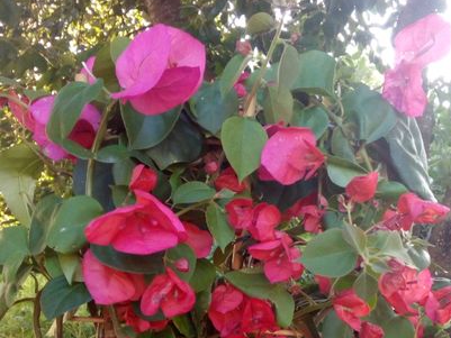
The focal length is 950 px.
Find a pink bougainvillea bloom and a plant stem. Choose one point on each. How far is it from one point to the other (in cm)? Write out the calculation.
Pink bougainvillea bloom: at (413, 62), depth: about 74.9 cm
Plant stem: at (261, 75), depth: about 71.5 cm
Difference across the image: about 12.1 cm
Depth difference = 74.9 - 71.5 = 3.4 cm
Total distance = sqrt(difference across the image^2 + depth difference^2) = sqrt(12.1^2 + 3.4^2) = 12.6 cm
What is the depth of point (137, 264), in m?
0.68
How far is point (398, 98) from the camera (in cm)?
75.2
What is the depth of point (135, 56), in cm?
67.3
